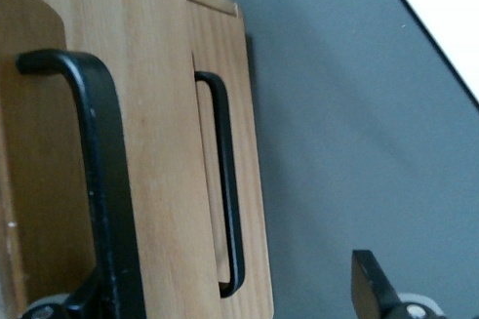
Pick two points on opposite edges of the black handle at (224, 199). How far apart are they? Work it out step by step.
Actual span ≈ 15.8 cm
Endpoints: (210, 73), (235, 292)
Span in pixels = sqrt((235 - 210)^2 + (292 - 73)^2) = 220 px
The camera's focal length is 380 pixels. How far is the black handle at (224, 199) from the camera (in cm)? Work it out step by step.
Depth = focal length * actual span / span in pixels = 380 * 15.8 / 220 = 27.3 cm
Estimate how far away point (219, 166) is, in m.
0.270
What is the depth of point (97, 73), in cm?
11.9
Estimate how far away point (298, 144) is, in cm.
37.9
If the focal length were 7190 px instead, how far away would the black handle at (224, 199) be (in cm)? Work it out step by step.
Depth = focal length * actual span / span in pixels = 7190 * 15.8 / 220 = 516.4 cm
